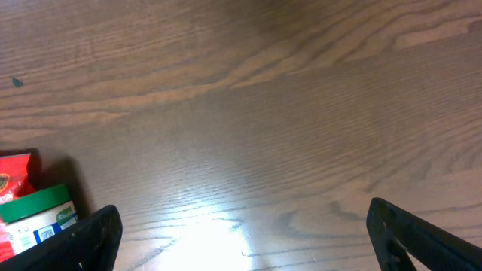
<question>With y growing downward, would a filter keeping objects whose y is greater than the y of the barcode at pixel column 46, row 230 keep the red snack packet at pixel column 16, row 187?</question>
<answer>No</answer>
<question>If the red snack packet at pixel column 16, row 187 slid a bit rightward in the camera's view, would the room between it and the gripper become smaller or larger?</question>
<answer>Smaller</answer>
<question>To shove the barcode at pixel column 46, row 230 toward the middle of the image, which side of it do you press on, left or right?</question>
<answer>Left</answer>
